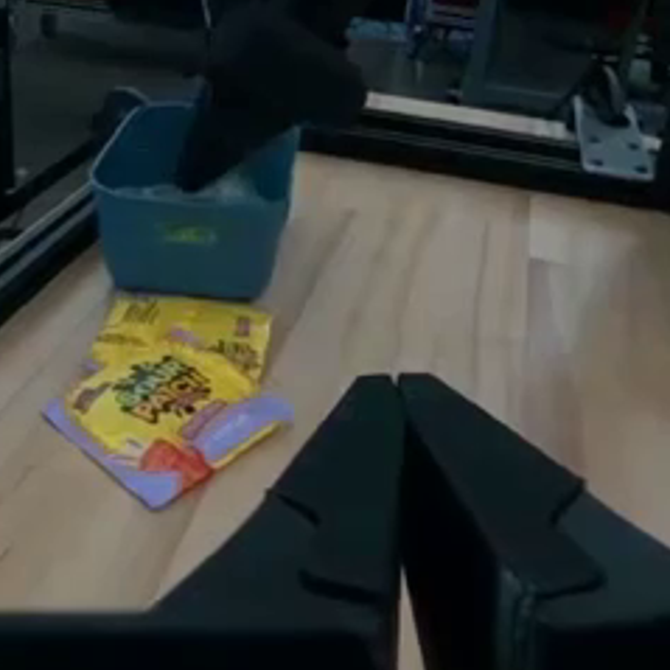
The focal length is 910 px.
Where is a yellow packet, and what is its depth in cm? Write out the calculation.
Pixel: (222, 326)
Endpoints: (105, 326), (269, 349)
Size in the image = sqrt((269 - 105)**2 + (349 - 326)**2) = 166 px
True size ~ 7.7 cm
Depth = focal length * true size / size in the image = 910 * 7.7 / 166 = 42.2 cm
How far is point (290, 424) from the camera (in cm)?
38.5
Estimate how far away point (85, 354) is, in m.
0.42
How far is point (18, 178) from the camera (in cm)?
256.5
